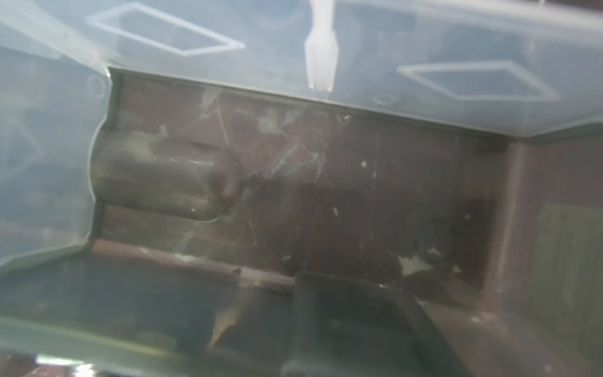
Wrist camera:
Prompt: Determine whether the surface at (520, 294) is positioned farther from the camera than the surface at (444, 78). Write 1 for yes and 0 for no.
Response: 1

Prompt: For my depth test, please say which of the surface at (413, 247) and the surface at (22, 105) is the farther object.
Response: The surface at (413, 247).

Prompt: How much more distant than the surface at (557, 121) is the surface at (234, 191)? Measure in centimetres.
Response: 2.8 cm.

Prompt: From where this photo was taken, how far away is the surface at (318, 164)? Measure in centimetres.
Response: 9.6 cm.

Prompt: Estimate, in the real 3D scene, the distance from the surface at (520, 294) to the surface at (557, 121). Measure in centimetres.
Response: 5.0 cm.

